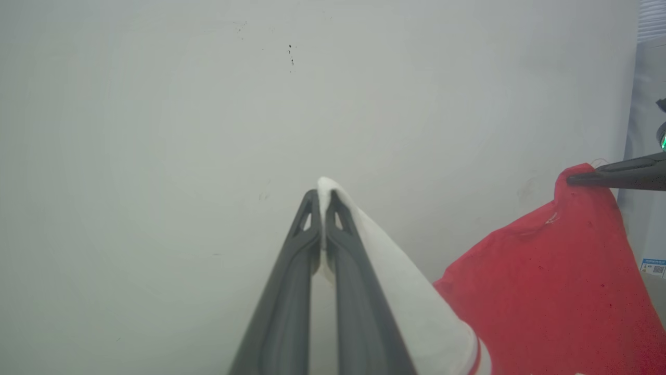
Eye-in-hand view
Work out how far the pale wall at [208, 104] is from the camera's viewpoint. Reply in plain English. Looks like 450mm.
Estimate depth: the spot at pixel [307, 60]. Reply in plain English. The depth is 484mm.
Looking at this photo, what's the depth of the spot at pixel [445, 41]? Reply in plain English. It's 561mm away.
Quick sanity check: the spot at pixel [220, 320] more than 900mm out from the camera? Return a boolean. false
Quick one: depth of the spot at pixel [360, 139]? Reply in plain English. The depth is 535mm.
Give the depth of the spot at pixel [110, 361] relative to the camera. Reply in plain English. Roughly 466mm from the viewpoint.
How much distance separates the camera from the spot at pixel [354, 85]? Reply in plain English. 516mm or so.
